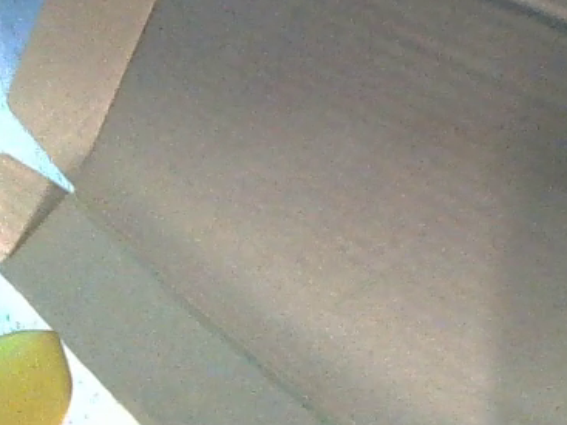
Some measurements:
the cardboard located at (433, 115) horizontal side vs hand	right
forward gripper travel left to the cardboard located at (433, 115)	5 inches
